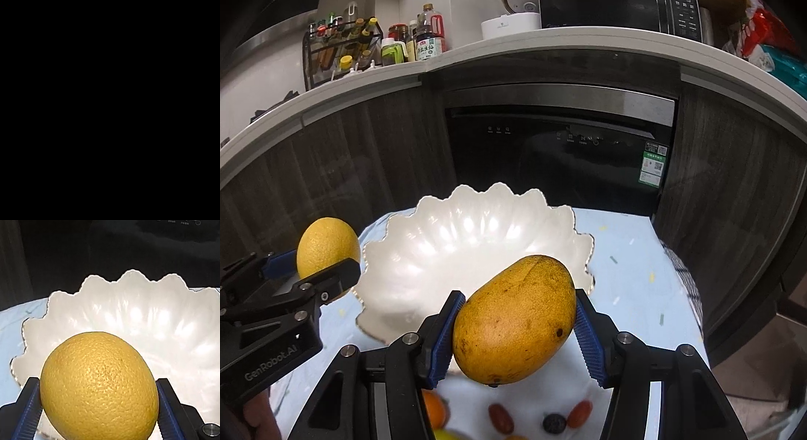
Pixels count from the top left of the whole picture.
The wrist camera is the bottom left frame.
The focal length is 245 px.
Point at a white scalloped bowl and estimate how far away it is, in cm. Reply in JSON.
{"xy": [179, 328], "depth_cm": 33.7}
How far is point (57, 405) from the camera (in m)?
0.093
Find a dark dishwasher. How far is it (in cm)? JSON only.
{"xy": [139, 229], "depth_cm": 50.0}
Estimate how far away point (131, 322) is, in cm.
35.0
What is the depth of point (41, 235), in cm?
59.4
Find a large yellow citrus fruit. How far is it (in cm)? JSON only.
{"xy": [98, 392], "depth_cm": 8.9}
